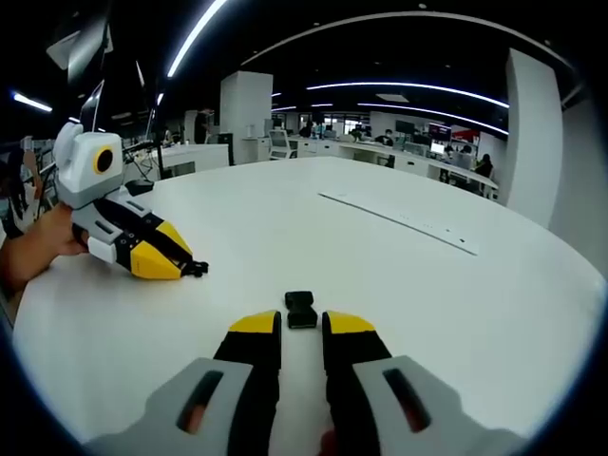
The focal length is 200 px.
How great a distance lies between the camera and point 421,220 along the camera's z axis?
0.281 metres

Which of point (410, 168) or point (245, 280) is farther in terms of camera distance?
point (410, 168)

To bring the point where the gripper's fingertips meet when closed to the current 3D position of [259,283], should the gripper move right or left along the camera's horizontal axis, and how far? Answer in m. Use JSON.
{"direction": "left", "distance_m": 0.047}

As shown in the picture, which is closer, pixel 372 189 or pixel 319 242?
pixel 319 242

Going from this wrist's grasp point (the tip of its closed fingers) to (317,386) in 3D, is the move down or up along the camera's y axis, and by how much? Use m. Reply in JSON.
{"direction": "down", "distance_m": 0.029}

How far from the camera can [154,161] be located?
138.1cm

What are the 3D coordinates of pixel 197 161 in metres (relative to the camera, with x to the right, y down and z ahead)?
(-1.082, -0.686, 1.745)

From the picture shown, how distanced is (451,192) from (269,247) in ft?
1.987

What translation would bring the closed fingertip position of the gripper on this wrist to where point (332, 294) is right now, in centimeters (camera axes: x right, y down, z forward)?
(1.1, -0.4, 2.1)

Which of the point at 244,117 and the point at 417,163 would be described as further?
the point at 244,117

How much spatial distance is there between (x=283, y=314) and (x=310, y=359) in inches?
1.50

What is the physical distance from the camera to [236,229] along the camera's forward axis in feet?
0.778

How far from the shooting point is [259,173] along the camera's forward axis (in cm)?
53.8

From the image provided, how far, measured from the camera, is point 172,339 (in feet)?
0.318

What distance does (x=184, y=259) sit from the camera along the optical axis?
0.540 feet

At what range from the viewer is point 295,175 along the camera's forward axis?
1.716 ft

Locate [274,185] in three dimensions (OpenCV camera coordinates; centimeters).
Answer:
(-6.4, -9.2, 42.1)

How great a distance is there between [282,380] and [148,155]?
2.203 meters

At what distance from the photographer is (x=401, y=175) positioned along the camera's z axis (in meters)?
0.653

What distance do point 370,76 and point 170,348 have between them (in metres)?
5.333

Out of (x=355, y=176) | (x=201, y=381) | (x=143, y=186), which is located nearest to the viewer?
(x=201, y=381)

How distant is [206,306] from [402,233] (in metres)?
0.237

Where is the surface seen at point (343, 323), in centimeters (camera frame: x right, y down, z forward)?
(2.1, 5.1, 9.7)

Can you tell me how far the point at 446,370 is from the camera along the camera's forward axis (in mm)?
78

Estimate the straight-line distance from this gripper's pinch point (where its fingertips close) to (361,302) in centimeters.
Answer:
3.4

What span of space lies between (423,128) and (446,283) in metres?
5.682

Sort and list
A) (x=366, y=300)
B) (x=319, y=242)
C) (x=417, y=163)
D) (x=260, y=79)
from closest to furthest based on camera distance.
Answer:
(x=366, y=300) → (x=319, y=242) → (x=417, y=163) → (x=260, y=79)
